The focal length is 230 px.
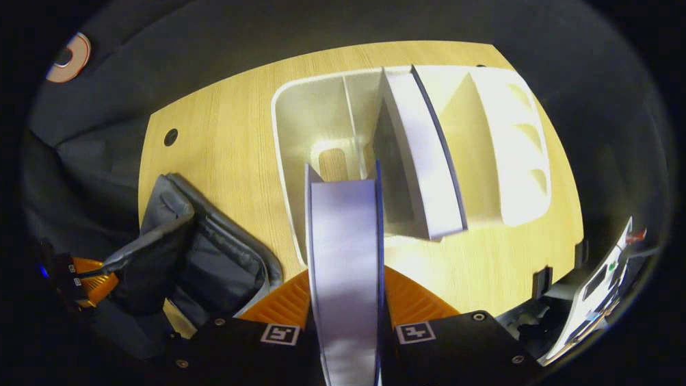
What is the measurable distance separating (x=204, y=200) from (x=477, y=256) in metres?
0.531

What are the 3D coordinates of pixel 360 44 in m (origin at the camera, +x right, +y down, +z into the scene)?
(0.041, -0.404, 0.411)

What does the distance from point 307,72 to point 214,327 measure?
51.5cm

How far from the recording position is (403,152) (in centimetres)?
16.4

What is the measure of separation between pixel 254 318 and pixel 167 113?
0.719 meters

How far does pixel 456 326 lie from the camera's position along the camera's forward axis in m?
0.064

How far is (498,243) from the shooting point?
31.5cm

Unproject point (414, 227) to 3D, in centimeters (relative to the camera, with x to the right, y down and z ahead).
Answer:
(5.4, 3.0, 15.9)

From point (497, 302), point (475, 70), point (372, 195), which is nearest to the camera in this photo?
point (372, 195)

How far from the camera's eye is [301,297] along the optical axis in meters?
0.108

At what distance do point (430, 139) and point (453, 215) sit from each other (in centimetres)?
6.3

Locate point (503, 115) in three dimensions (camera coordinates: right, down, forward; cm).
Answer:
(20.7, -10.9, 20.9)

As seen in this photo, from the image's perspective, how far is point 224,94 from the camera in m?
0.443

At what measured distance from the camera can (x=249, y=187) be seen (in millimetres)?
394

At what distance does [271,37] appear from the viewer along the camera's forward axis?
329mm

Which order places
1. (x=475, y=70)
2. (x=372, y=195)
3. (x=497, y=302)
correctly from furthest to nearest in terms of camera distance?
1. (x=497, y=302)
2. (x=475, y=70)
3. (x=372, y=195)

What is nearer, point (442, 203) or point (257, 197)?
point (442, 203)

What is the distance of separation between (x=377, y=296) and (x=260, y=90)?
50.8 centimetres

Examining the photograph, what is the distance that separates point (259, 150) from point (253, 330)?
394 millimetres

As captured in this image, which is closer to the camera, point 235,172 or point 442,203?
point 442,203

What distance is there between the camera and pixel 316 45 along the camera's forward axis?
15.63 inches

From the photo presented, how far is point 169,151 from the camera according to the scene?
44.2 cm

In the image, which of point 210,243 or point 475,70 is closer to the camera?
point 475,70
